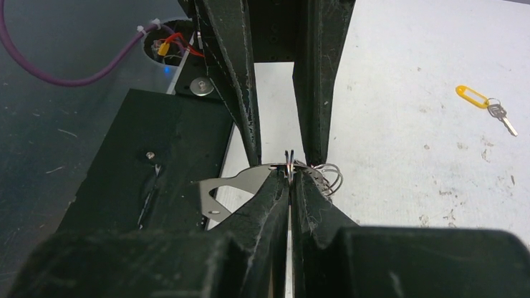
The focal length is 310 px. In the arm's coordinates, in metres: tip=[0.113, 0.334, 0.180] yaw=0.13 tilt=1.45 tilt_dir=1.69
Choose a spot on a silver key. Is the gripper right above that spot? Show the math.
Silver key: at (497, 111)
Going straight down, the gripper lands at: (273, 261)
Gap right in the picture ≈ 0.307 m
Gap up in the picture ≈ 0.206 m
Picture right, in the arm's axes = (cos(yaw), sin(yaw)) = (cos(0.13), sin(0.13)) = (0.992, 0.130)
Picture up, in the arm's axes = (-sin(yaw), cos(yaw)) = (-0.130, 0.992)
Move = gap right · picture right + gap up · picture up = 0.307 · (0.992, 0.130) + 0.206 · (-0.130, 0.992) = (0.278, 0.244) m
New position = tip + move = (0.113, 0.334) + (0.278, 0.244) = (0.391, 0.578) m
Length of the move = √(0.278² + 0.244²) = 0.370 m
Lined up (within 0.02 m)? 0.370 ≥ 0.02, so no
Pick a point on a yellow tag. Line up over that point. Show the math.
Yellow tag: at (465, 92)
Going straight down, the gripper lands at: (273, 261)
Gap right in the picture ≈ 0.269 m
Gap up in the picture ≈ 0.237 m
Picture right, in the arm's axes = (cos(yaw), sin(yaw)) = (cos(0.13), sin(0.13)) = (0.992, 0.130)
Picture up, in the arm's axes = (-sin(yaw), cos(yaw)) = (-0.130, 0.992)
Move = gap right · picture right + gap up · picture up = 0.269 · (0.992, 0.130) + 0.237 · (-0.130, 0.992) = (0.236, 0.270) m
New position = tip + move = (0.113, 0.334) + (0.236, 0.270) = (0.349, 0.604) m
Length of the move = √(0.236² + 0.270²) = 0.359 m
Already lined up (within 0.02 m)? 0.359 ≥ 0.02, so no
